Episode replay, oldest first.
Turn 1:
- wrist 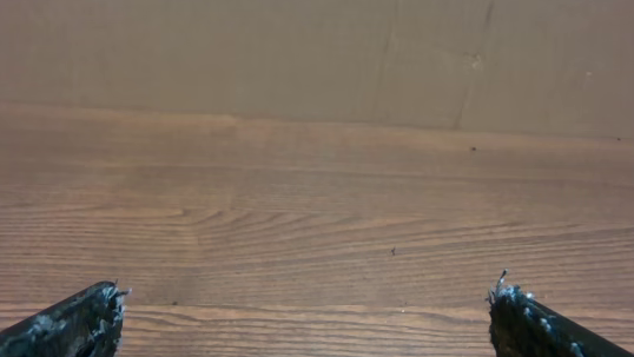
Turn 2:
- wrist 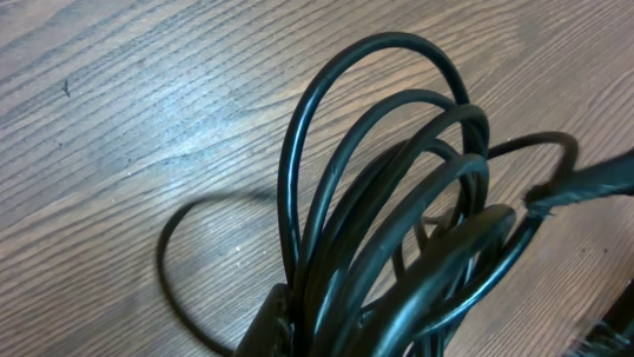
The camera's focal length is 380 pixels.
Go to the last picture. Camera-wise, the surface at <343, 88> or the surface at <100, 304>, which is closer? The surface at <100, 304>
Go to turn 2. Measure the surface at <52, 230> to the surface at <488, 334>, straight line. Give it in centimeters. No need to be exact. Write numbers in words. Thirty-six centimetres
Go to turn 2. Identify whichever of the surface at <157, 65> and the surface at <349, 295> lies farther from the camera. The surface at <157, 65>
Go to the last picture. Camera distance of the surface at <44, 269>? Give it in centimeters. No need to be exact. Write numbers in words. Twenty-two centimetres
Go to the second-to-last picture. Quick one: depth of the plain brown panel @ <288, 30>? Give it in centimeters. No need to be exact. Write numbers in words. Fifty-five centimetres
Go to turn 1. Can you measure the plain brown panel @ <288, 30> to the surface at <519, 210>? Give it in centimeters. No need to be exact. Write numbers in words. Thirty-nine centimetres
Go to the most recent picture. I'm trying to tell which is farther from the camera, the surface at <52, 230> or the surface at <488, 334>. The surface at <488, 334>
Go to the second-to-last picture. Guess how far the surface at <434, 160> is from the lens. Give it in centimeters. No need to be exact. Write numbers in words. Fifty-four centimetres
